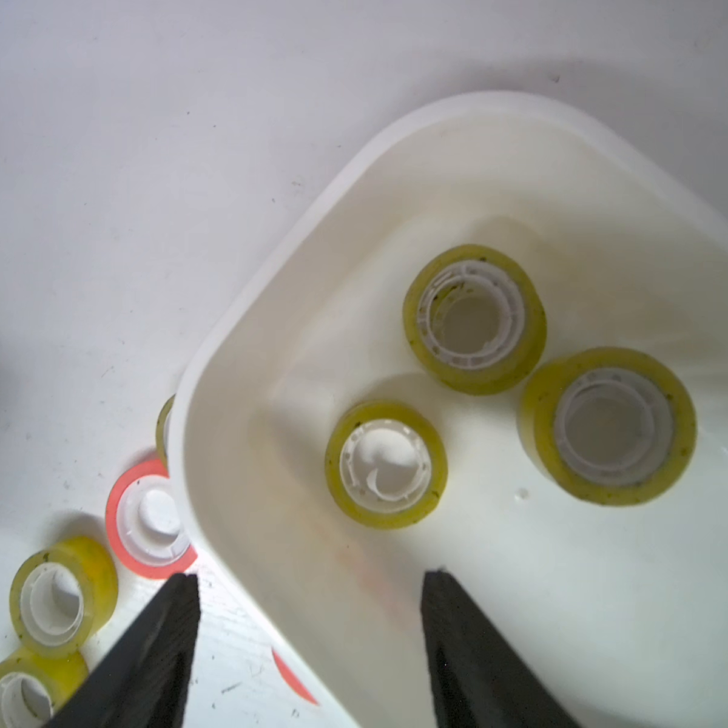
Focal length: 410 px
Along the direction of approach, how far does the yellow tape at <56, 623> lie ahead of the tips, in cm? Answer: 6.2 cm
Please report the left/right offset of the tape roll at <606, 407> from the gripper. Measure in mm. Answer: Right by 101 mm
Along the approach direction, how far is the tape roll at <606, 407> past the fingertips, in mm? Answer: 56 mm
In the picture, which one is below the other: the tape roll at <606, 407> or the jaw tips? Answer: The jaw tips
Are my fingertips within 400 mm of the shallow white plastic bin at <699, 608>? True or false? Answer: True
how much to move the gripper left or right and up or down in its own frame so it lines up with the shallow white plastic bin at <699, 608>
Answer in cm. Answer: Right by 15.4 cm; down by 6.6 cm
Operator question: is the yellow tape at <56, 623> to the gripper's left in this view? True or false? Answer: True
